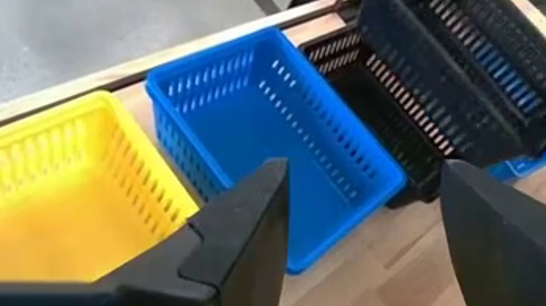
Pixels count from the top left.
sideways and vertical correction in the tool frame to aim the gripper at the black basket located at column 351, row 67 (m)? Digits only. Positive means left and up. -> [-0.011, -0.091]
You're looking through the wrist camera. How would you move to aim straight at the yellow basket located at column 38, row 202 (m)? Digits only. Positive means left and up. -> [0.190, -0.113]
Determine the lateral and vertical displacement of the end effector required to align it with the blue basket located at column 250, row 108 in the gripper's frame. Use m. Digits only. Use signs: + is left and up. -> [0.075, -0.096]
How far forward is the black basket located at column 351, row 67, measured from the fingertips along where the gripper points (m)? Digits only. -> 0.393
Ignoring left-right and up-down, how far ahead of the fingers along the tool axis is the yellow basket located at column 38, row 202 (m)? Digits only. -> 0.175
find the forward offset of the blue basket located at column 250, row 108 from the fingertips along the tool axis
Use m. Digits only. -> 0.293
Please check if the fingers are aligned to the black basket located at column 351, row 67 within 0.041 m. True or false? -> false
